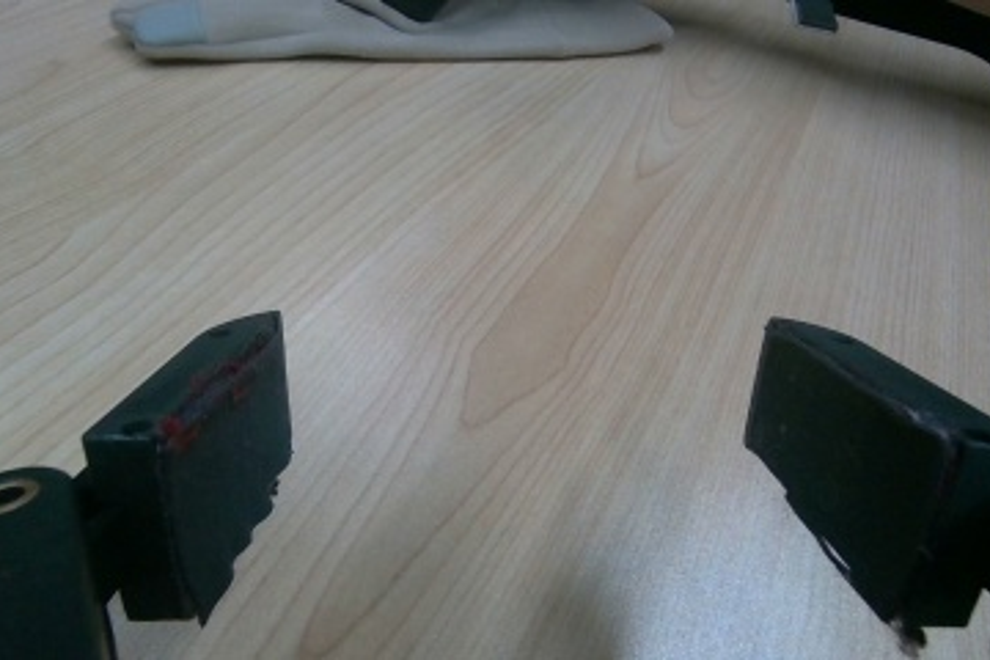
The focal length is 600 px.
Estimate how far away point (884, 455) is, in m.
0.07
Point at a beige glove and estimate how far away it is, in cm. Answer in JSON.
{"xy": [174, 28], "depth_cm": 23.9}
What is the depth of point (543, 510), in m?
0.13
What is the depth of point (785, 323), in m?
0.09
